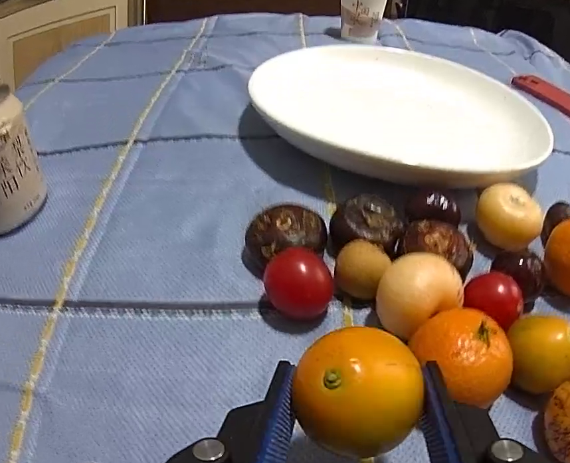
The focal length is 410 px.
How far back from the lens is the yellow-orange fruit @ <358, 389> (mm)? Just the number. 95
